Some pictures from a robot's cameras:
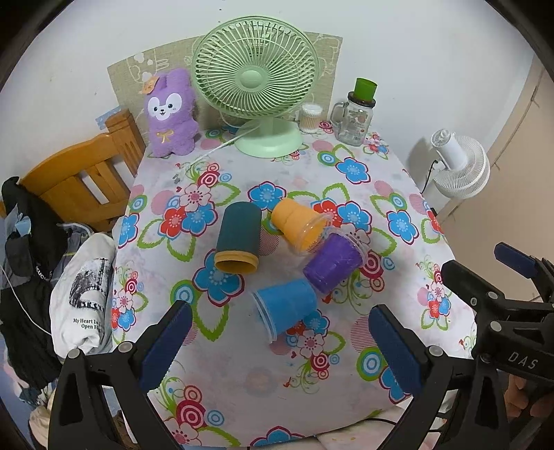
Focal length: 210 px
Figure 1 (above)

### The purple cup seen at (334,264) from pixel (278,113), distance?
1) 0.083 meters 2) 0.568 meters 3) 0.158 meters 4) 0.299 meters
4)

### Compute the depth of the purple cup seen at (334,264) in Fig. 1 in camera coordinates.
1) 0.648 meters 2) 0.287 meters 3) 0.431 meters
2)

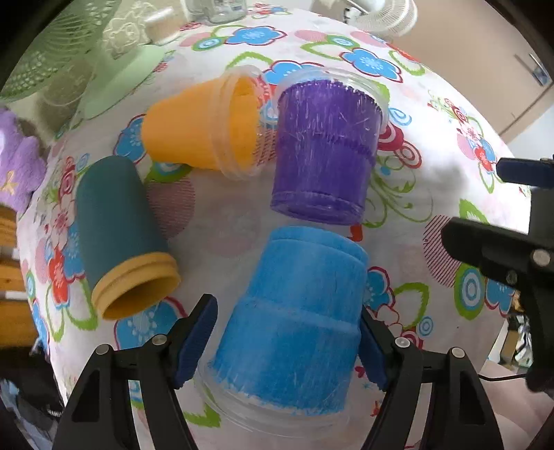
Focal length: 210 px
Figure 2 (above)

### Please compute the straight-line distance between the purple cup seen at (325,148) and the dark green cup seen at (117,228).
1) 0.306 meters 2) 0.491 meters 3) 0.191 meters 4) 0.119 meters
4)

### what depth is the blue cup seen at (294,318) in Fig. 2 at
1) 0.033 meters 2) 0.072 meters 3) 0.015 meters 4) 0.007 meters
2)

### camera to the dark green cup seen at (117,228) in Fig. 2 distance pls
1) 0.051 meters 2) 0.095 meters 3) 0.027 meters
2)

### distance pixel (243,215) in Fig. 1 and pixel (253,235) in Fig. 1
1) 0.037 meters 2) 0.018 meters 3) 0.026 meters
1)

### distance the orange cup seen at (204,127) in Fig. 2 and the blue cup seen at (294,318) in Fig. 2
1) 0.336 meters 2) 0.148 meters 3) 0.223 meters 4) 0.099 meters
4)

